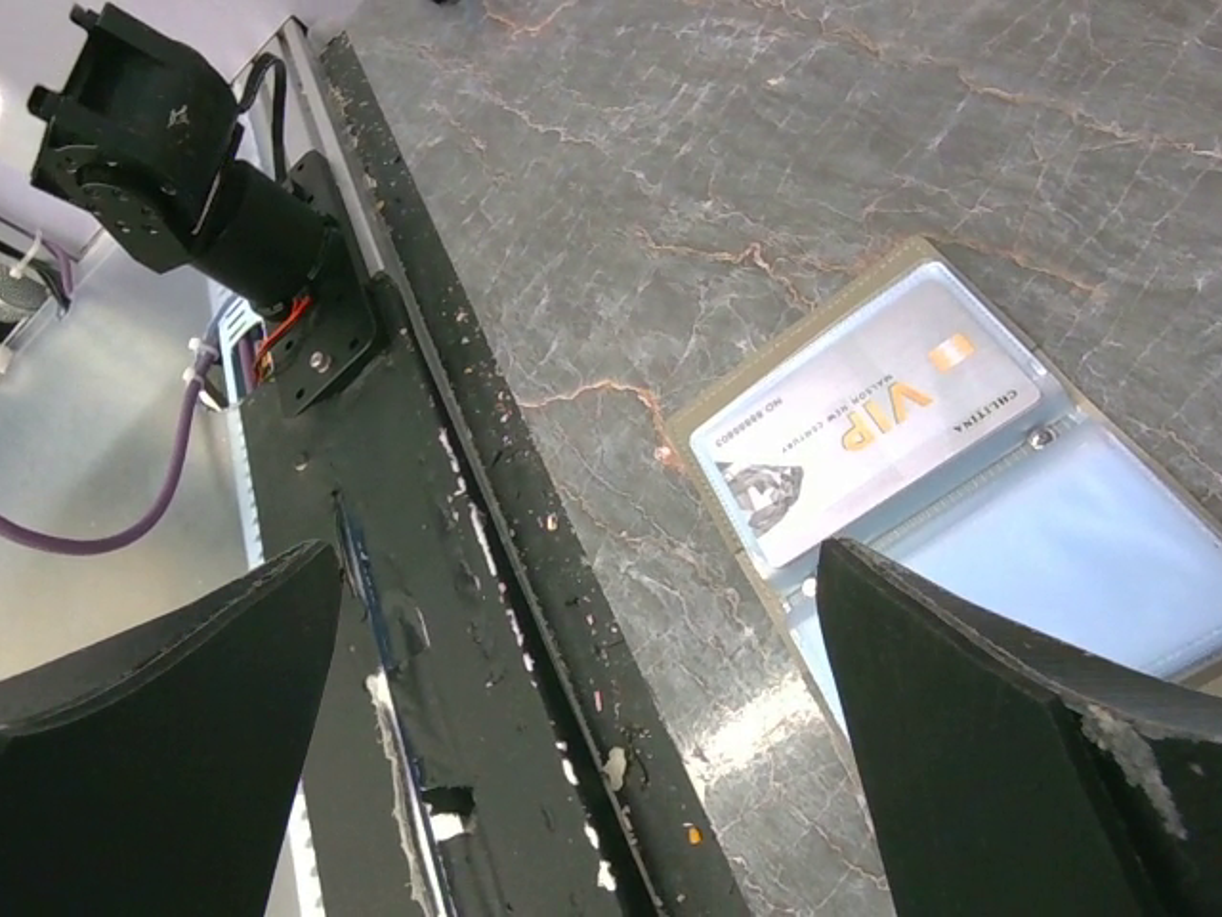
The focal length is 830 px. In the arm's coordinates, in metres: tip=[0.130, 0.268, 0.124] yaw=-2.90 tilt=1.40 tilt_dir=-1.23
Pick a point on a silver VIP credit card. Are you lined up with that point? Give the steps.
Silver VIP credit card: at (894, 392)
Where the gripper would land if it went straight down: (798, 681)
Error right in the picture ~ 0.044 m
Error up in the picture ~ 0.074 m
Picture right, in the arm's axes = (cos(yaw), sin(yaw)) = (cos(-2.90), sin(-2.90)) = (-0.971, -0.239)
Picture up, in the arm's axes = (-sin(yaw), cos(yaw)) = (0.239, -0.971)
Move = error right * picture right + error up * picture up = 0.044 * (-0.971, -0.239) + 0.074 * (0.239, -0.971) = (-0.025, -0.082) m
Goal = tip + move = (0.130, 0.268) + (-0.025, -0.082) = (0.105, 0.186) m
Distance to move = sqrt((-0.025)**2 + (-0.082)**2) = 0.086 m
Lined up (within 0.02 m)? 0.086 >= 0.02, so no
